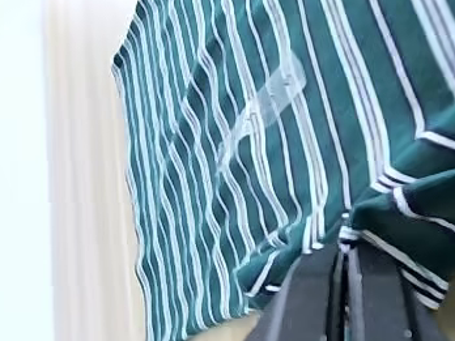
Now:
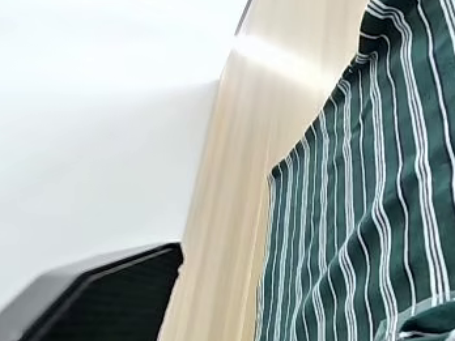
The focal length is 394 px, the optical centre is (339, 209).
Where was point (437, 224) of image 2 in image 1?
[242, 46]
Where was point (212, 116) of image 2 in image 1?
[42, 30]
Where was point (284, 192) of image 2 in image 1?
[130, 77]
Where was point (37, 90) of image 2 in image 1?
out of view
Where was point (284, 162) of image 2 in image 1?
[123, 47]
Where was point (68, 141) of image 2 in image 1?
out of view
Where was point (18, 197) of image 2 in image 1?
out of view
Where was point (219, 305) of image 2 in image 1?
[97, 209]
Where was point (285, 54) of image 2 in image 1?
out of view
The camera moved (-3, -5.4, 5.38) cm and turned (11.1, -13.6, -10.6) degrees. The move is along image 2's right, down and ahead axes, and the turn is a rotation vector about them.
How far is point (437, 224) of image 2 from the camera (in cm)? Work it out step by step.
Same point in image 1: (242, 46)
Lens distortion: small
Corrected for the turn = (242, 46) rotated by (-11.1, 13.6, 10.6) degrees = (362, 127)
Disparity in y = 127 - 224 = -97 px
Pixels from centre = 127 - 209 = -82 px
Depth = (focal length * move down - pixels from centre * move ahead) / disparity = (394 * (-5.4) - (-82) * 5.38) / (-97) = (-2127.6 - (-441.16)) / (-97) = -1686.44 / (-97) = 17.4 cm
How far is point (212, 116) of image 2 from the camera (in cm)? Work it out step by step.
Same point in image 1: (42, 30)
Lens distortion: small
Corrected for the turn = (42, 30) rotated by (-11.1, 13.6, 10.6) degrees = (205, 97)
Disparity in y = 97 - 116 = -19 px
Pixels from centre = 97 - 209 = -112 px
Depth = (focal length * move down - pixels from centre * move ahead) / disparity = (394 * (-5.4) - (-112) * 5.38) / (-19) = (-2127.6 - (-602.56)) / (-19) = -1525.04 / (-19) = 80.3 cm
